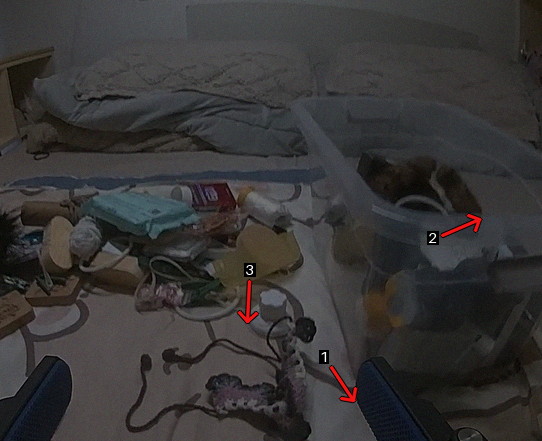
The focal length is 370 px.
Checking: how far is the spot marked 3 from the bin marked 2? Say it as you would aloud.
two hundred seventy millimetres
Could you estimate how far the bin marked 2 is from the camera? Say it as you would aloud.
two hundred four millimetres
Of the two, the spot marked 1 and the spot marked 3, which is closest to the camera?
the spot marked 1
